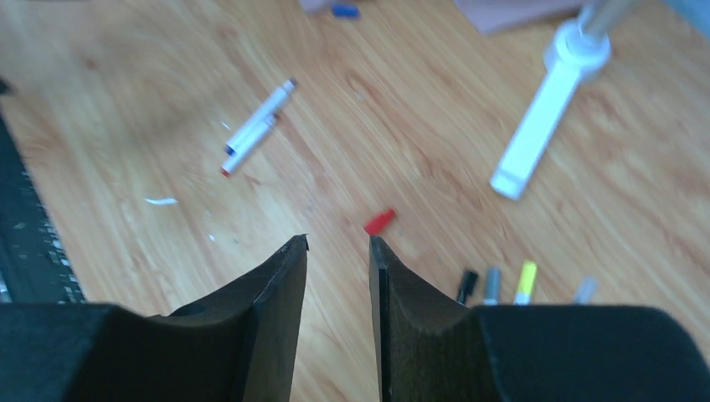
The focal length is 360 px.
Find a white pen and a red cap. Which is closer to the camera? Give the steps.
White pen: at (277, 100), depth ≈ 39.7 cm
Red cap: at (380, 221), depth ≈ 35.1 cm
Depths: 35.1 < 39.7
Closer: red cap
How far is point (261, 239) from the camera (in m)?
0.36
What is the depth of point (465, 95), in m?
0.39
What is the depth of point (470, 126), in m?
0.38
